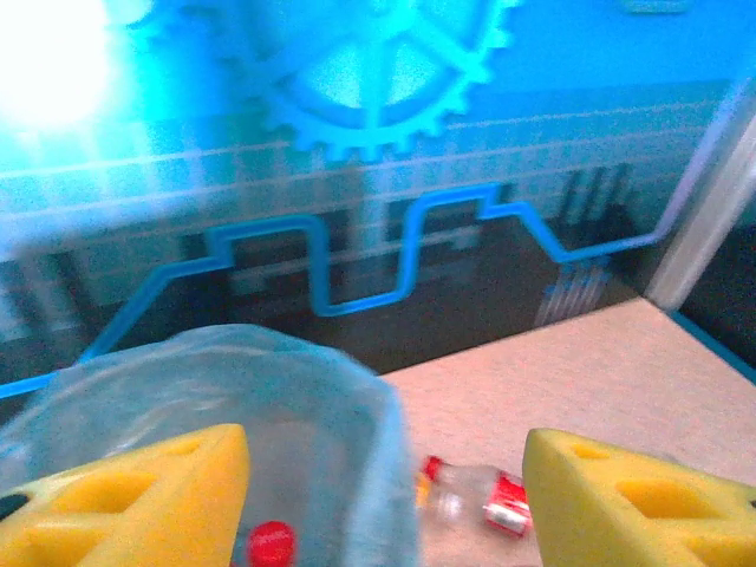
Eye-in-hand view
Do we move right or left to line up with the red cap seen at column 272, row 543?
Left
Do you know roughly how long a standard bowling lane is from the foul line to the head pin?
About 18 meters (60 feet).
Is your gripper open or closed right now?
It's open.
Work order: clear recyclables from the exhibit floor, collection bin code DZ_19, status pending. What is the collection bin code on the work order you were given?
The collection bin code is DZ_19.
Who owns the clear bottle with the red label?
I can't tell from the photo who owns that bottle.
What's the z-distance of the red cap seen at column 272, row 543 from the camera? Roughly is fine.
Approx. 0.28 m
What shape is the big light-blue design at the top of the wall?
A toothed gear wheel.
